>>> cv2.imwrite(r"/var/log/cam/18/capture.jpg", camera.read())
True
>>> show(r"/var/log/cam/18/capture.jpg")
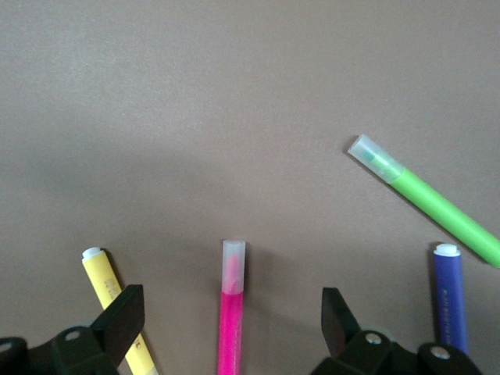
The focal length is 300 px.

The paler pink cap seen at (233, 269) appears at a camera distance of 20.7 centimetres.
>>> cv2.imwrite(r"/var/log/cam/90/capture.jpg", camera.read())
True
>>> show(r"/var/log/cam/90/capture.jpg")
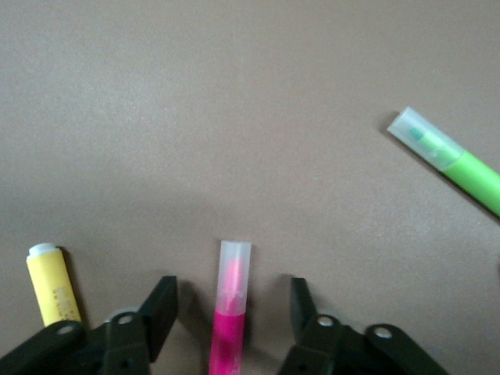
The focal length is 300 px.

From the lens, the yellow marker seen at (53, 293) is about 15.1 centimetres away.
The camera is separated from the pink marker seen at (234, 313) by 14.7 centimetres.
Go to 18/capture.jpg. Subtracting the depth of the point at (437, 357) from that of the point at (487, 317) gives 11.6 centimetres.
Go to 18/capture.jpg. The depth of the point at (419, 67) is 20.3 centimetres.
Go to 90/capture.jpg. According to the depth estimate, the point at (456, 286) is 15.3 centimetres from the camera.
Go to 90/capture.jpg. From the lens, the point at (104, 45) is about 17.8 centimetres away.
